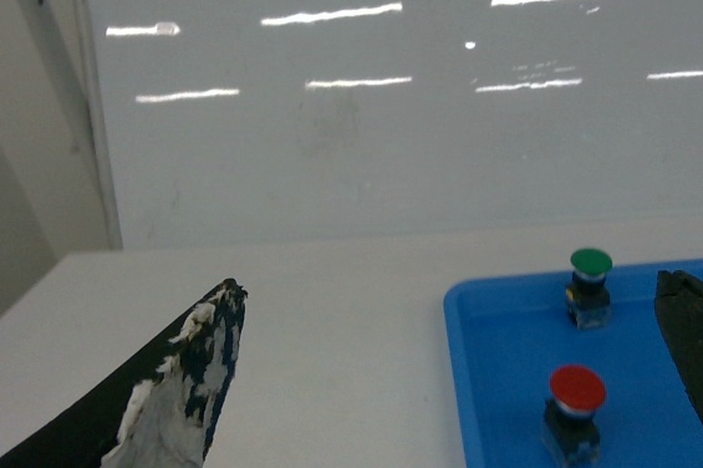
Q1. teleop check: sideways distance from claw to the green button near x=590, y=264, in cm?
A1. 16.2 centimetres right.

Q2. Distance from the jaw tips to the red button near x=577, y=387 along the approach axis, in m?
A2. 0.149 metres.

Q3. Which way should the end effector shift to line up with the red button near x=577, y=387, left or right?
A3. Right.

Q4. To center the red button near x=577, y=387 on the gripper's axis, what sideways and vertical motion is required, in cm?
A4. 11.0 centimetres right, 22.9 centimetres down.

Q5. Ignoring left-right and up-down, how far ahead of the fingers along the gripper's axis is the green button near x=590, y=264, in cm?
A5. 28.4 centimetres.

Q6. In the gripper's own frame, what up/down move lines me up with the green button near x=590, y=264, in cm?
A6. 23.2 centimetres down.

